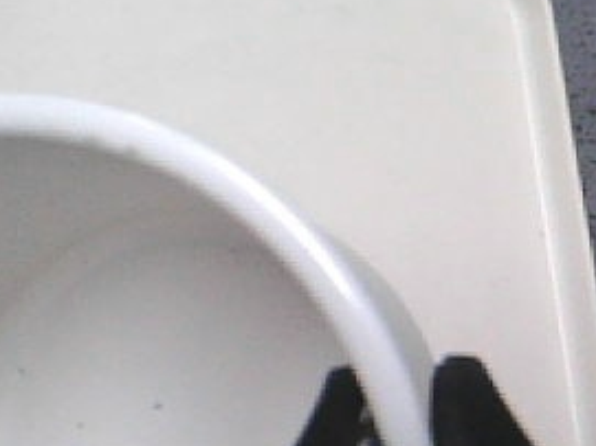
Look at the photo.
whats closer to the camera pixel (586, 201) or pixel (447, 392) pixel (447, 392)
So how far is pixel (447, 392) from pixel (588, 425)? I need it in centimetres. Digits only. 23.9
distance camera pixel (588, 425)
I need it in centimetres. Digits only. 32.7
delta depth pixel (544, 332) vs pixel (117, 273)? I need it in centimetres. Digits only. 16.6
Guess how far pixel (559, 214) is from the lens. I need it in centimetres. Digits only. 34.1
